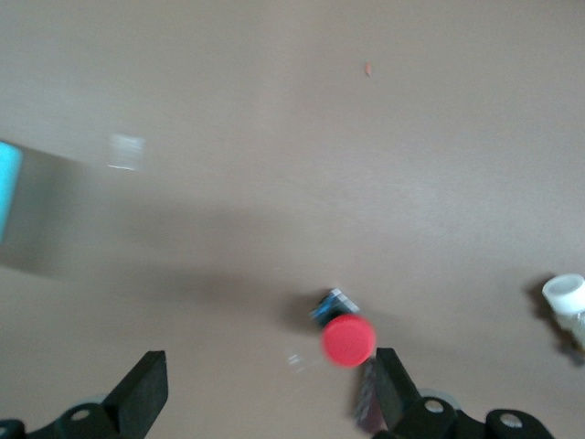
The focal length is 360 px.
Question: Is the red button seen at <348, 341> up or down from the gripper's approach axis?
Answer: down

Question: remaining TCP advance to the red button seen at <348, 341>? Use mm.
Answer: 86 millimetres

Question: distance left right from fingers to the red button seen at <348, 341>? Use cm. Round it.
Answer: right: 5 centimetres

